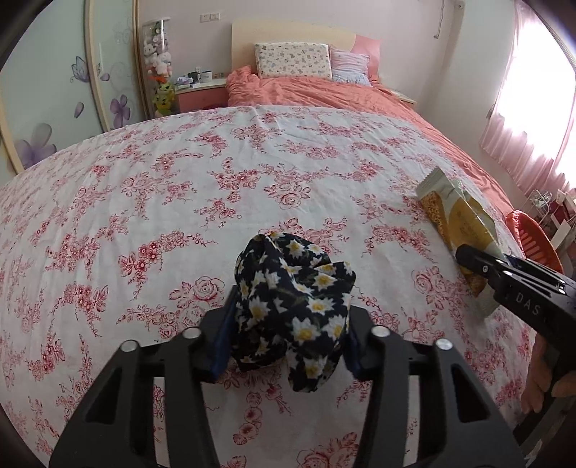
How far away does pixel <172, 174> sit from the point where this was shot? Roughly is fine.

~8 inches

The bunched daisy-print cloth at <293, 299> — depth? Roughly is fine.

~3 inches

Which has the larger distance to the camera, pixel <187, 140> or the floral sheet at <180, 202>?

pixel <187, 140>

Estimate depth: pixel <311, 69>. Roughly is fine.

~60 inches

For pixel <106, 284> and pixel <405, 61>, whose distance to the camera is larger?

pixel <405, 61>

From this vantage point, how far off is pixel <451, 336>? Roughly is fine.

~5 inches

